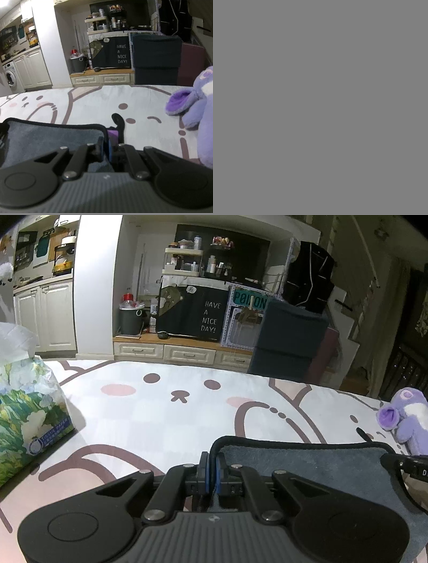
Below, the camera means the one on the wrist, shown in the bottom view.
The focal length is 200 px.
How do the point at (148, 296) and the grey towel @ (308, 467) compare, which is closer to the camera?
grey towel @ (308, 467)
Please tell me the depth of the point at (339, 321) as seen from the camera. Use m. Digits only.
1.603
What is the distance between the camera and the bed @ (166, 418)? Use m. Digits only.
0.220
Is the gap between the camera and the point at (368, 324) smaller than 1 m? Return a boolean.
false
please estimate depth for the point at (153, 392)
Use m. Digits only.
0.254
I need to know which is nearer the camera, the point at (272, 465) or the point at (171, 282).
point at (272, 465)
